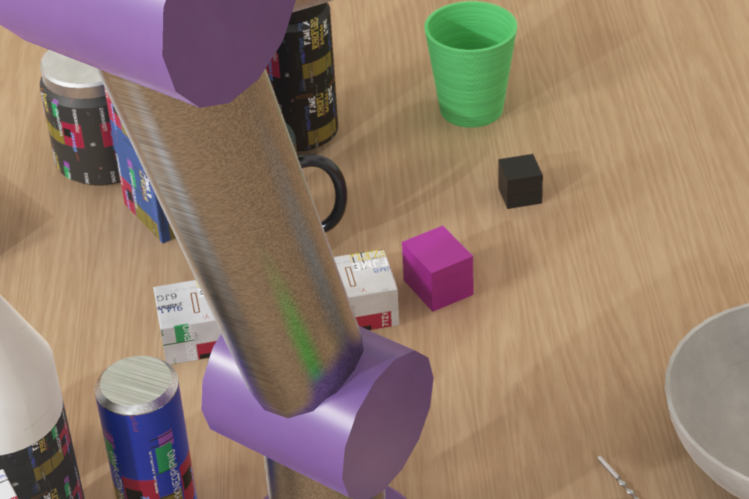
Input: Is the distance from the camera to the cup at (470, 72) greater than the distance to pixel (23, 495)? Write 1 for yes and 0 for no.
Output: 1
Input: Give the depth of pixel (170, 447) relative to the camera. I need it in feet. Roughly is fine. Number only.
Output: 4
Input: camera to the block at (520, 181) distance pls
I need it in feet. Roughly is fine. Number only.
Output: 5
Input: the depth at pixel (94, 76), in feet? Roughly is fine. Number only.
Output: 5
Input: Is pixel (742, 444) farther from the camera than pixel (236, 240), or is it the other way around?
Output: pixel (742, 444)
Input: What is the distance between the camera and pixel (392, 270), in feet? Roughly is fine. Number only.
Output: 5
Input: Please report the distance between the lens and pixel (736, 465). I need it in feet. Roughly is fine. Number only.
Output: 4
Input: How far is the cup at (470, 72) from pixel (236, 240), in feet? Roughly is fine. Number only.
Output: 2
